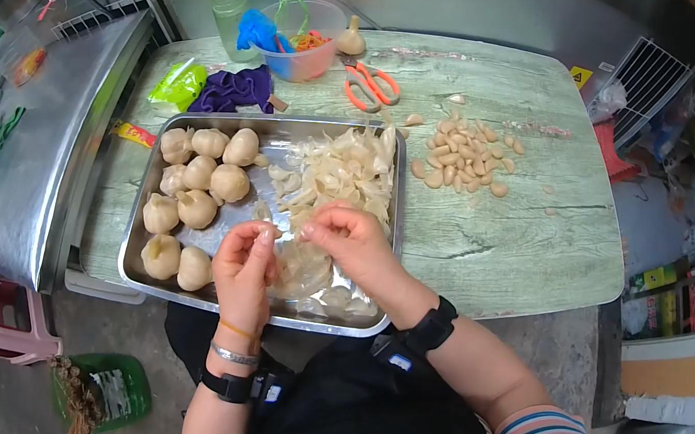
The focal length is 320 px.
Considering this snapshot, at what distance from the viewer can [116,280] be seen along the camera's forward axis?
1.330ft

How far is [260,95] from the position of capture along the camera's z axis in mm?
494

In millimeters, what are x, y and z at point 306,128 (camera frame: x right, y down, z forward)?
(-63, -139, 480)

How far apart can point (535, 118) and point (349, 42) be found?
379 millimetres

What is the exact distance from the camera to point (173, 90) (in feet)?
1.515

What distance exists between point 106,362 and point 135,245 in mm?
640

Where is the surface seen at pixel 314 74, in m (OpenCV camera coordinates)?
(-0.055, -0.252, 0.518)

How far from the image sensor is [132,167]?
1.540ft

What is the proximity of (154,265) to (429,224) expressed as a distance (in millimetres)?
391

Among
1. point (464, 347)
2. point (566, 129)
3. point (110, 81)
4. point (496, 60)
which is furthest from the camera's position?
point (496, 60)

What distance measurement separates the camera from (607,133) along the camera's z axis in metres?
0.722

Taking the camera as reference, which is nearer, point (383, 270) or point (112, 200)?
point (383, 270)

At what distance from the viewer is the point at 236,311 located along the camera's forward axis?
310 millimetres

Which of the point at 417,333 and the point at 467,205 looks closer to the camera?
the point at 417,333

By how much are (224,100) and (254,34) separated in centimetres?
12.2

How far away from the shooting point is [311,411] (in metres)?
0.371

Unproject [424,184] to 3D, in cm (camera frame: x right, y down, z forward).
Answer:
(11.4, -4.7, 46.0)

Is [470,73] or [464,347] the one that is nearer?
[464,347]

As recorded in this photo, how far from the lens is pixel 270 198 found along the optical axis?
0.447 m

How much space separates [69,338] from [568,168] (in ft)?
5.236

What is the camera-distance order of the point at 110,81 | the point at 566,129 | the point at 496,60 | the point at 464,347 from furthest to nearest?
1. the point at 496,60
2. the point at 566,129
3. the point at 110,81
4. the point at 464,347

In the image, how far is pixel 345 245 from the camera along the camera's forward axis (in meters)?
0.320

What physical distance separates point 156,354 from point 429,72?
1104mm
